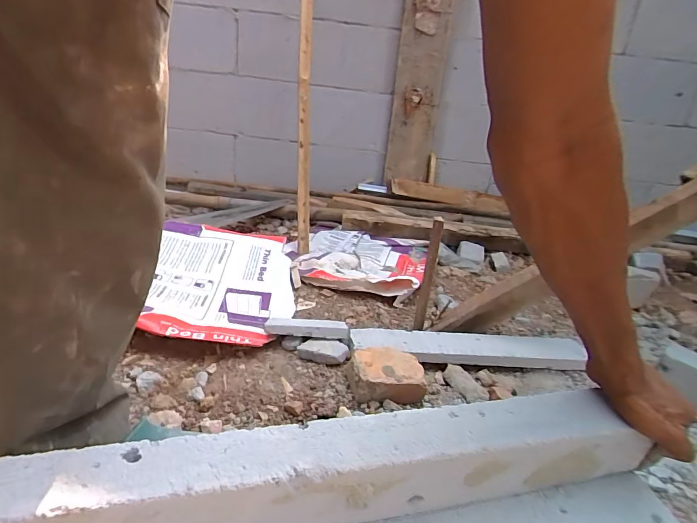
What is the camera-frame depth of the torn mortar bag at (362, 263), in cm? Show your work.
Opposite edges: (284, 250), (424, 269)
True size across the line of sight ≈ 37.4 cm
Apparent size = √((424 − 284)² + (269 − 250)²) = 141 px
Focal length ≈ 410 px
Depth = focal length × true size / apparent size = 410 × 37.4 / 141 = 108.8 cm
